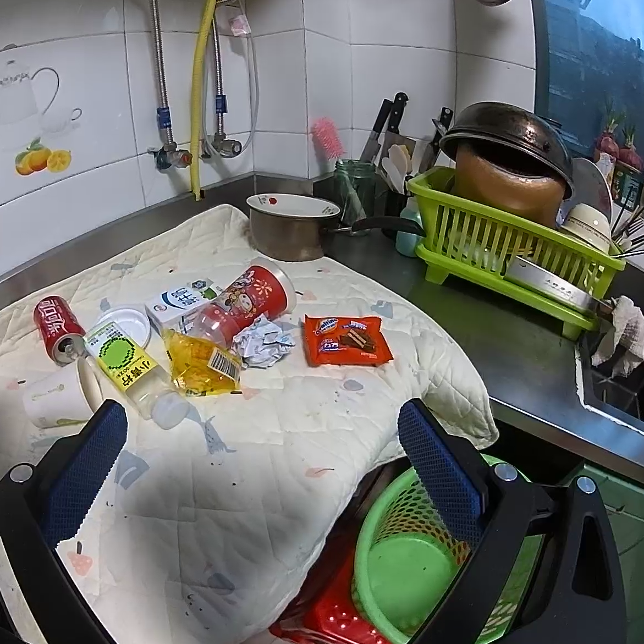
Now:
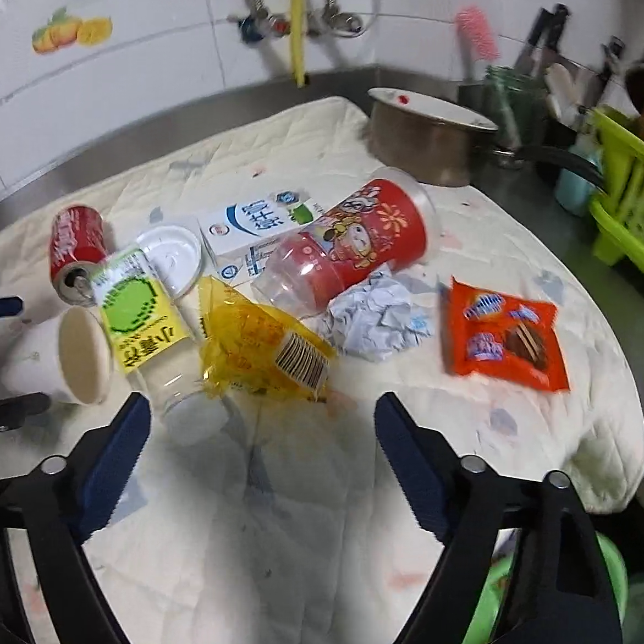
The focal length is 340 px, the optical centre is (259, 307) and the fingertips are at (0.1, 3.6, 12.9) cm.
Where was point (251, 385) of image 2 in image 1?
[197, 390]
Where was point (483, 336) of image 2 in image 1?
[326, 341]
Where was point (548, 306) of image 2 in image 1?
[374, 318]
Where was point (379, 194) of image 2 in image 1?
[254, 274]
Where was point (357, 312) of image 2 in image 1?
[249, 339]
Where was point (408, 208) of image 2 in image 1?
[272, 280]
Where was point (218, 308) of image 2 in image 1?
[176, 344]
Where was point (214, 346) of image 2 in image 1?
[177, 364]
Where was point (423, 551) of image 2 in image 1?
[323, 456]
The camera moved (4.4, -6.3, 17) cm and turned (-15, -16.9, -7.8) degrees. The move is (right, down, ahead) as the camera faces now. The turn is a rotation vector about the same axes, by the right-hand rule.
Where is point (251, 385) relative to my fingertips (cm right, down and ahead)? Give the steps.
In image 1: (197, 390)
Lens distortion: small
Corrected for the turn = (197, 390) rotated by (15, 16.9, 7.8) degrees = (294, 297)
Parallax in y = 297 - 385 = -88 px
Pixels from centre = 297 - 307 = -10 px
Depth = (focal length × move down - pixels from centre × move ahead) / parallax = (340 × (-6.3) - (-10) × 17) / (-88) = (-2142 - (-170)) / (-88) = -1972 / (-88) = 22.4 cm
Right of the camera = (x - centre x) × depth / focal length = (251 - 259) × 22.4 / 340 = -0.5 cm
Down from the camera = (y - centre y) × depth / focal length = (385 - 307) × 22.4 / 340 = 5.1 cm
Offset = (right, down, depth) - fingertips = (-0.5, 5.1, 22.4) - (0.1, 3.6, 12.9) = (-0.6, 1.5, 9.5) cm
Between the fingers? no
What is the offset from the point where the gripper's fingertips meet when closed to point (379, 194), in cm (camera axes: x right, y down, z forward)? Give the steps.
In image 1: (254, 274)
Lens distortion: too large to triangulate
Depth by eye ≈ 24.0 cm
Right of the camera ≈ 9.3 cm
Down from the camera ≈ -8.7 cm
Offset = (right, down, depth) - fingertips = (9.3, -8.7, 24.0) - (0.1, 3.6, 12.9) = (9.2, -12.3, 11.1) cm
Between the fingers? no
